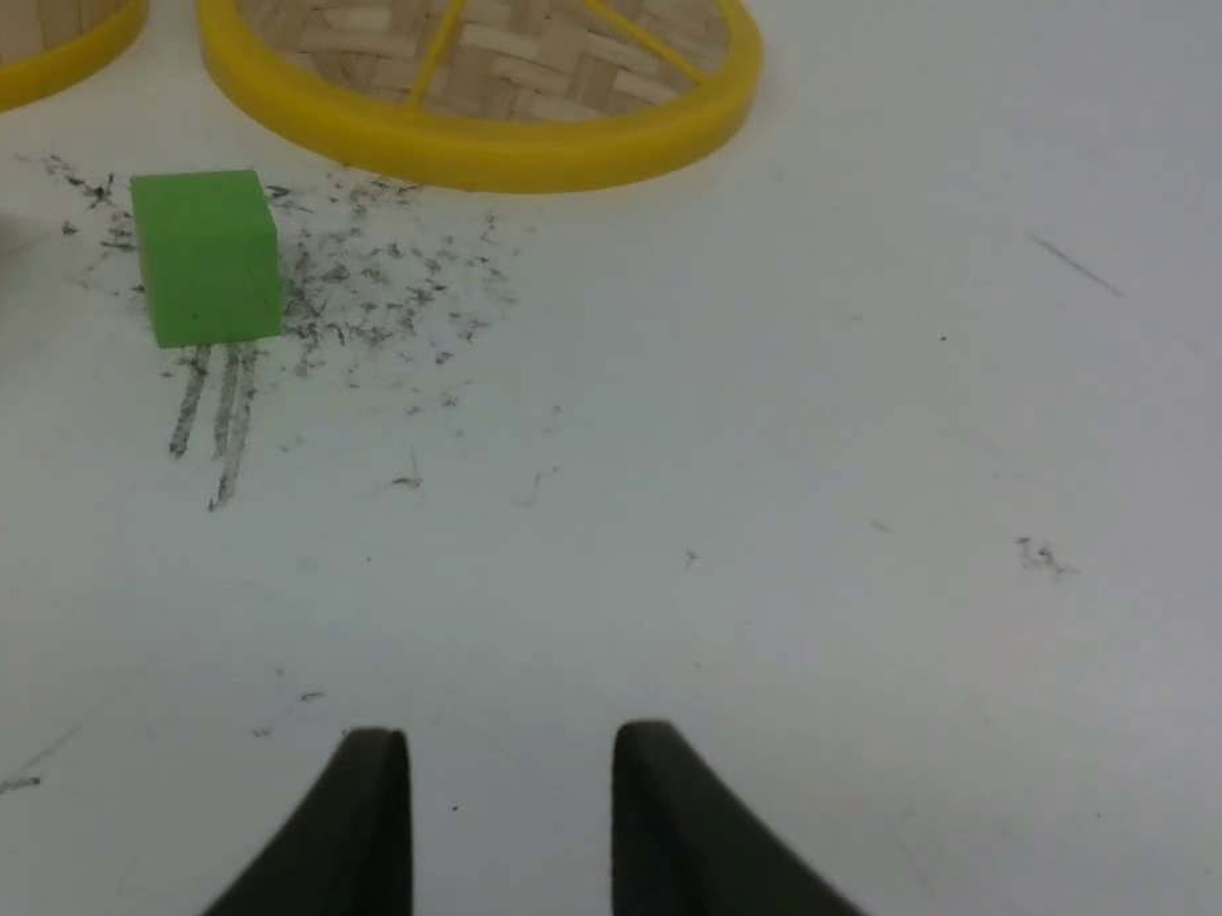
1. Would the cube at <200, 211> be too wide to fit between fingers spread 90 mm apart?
No
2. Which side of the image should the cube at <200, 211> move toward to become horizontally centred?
right
